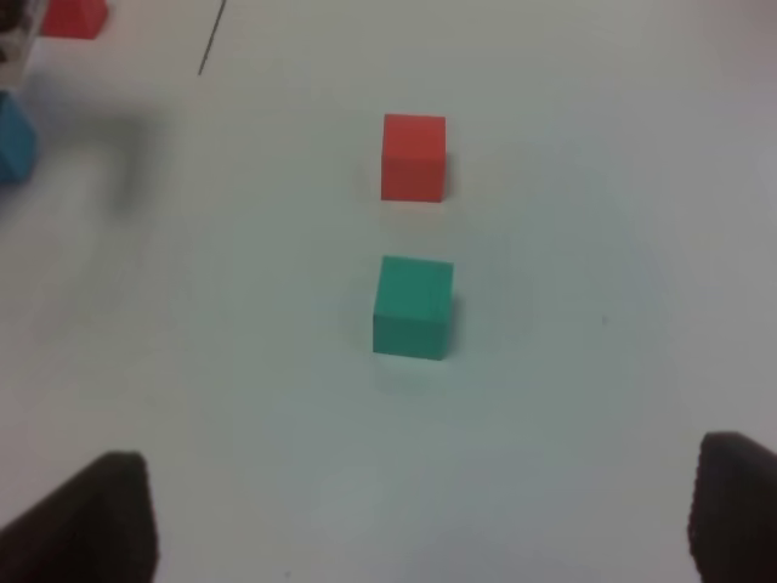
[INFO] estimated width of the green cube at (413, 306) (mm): 41
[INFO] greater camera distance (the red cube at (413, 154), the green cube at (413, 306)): red cube
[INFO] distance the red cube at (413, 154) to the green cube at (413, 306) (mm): 120
